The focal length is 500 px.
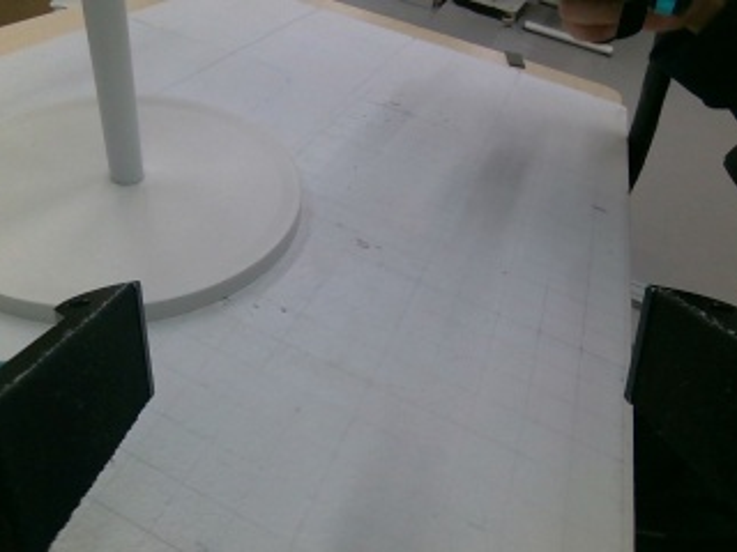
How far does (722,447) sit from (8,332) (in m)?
0.25

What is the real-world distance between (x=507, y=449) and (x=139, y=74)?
15.56 inches

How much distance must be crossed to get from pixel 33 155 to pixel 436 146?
0.29m

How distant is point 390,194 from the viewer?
35.1 centimetres

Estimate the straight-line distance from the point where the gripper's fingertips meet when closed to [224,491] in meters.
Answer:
0.12

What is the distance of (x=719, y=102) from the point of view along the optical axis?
15.29 inches

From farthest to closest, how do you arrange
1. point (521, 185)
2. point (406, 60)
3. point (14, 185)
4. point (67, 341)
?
point (406, 60) → point (521, 185) → point (14, 185) → point (67, 341)

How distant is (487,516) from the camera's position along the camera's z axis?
0.663ft

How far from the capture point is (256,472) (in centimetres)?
19.4

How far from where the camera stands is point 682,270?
50.26 inches

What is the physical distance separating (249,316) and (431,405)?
99mm

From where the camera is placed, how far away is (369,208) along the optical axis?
0.33 m

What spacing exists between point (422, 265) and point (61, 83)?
0.31 m

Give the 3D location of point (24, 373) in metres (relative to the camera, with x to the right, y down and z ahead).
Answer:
(-0.044, 0.013, 0.061)

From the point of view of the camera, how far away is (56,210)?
260 mm

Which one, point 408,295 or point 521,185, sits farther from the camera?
point 521,185

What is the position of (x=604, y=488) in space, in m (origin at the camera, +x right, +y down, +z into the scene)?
(0.102, 0.093, 0.222)

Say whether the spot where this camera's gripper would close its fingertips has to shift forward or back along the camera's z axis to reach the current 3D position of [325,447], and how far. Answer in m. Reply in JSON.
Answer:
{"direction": "forward", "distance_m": 0.094}

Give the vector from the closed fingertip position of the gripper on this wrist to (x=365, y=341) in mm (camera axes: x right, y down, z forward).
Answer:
(-5, 26, 139)

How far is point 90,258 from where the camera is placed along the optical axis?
0.792 feet

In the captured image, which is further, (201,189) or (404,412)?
(201,189)

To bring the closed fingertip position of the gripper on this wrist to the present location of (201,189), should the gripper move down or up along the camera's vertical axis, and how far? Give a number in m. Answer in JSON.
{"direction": "up", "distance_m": 0.060}

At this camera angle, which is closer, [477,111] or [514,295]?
[514,295]

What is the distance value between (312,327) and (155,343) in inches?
2.95

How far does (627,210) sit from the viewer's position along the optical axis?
398 mm

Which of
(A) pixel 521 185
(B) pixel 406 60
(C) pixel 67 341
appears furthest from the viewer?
(B) pixel 406 60

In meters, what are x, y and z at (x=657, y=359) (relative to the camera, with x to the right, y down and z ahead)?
(0.050, 0.014, 0.089)
